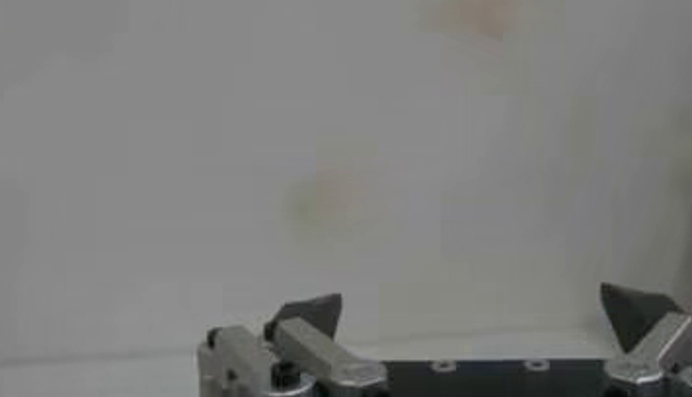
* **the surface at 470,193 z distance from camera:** 0.612 m
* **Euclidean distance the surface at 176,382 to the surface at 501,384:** 0.468 m
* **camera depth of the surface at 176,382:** 0.576 m
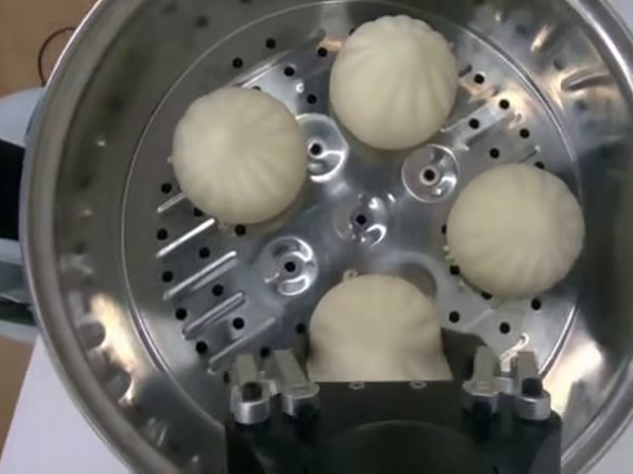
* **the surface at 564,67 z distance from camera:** 0.218 m
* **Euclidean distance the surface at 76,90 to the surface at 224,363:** 0.156 m
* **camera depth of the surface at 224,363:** 0.248 m
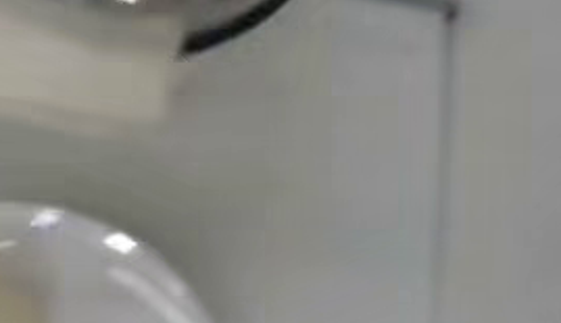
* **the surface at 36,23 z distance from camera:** 0.263 m
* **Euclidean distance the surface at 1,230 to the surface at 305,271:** 0.225 m
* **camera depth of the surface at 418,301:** 0.557 m
